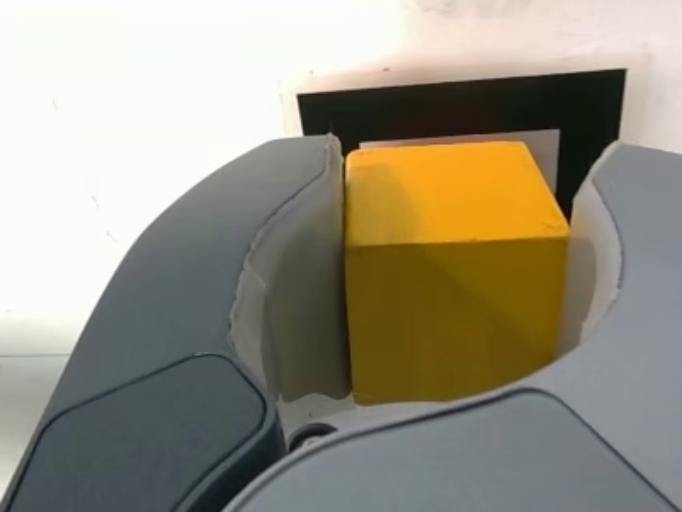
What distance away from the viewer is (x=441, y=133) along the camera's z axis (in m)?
0.205

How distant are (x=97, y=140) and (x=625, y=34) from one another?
166 mm

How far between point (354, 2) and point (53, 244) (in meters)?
0.144

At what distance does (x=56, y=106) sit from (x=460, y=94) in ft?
0.421

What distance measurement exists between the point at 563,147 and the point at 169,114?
0.409 feet

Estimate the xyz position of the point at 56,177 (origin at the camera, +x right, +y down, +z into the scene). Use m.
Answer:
(-0.098, -0.027, 0.227)

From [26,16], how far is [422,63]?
0.391 feet

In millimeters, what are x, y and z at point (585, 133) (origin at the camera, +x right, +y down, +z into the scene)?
(75, -38, 201)

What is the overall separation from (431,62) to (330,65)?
3.0 cm

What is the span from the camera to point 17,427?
0.318 meters

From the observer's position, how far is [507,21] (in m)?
0.182

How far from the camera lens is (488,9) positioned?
0.591ft

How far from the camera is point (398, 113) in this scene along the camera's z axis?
7.95 inches

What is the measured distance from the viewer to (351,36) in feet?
0.617

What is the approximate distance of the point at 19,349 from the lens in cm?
28.4

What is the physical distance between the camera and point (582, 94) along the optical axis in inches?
7.60

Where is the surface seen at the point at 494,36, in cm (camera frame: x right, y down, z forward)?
(4.4, -6.3, 18.5)

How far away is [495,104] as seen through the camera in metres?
0.198
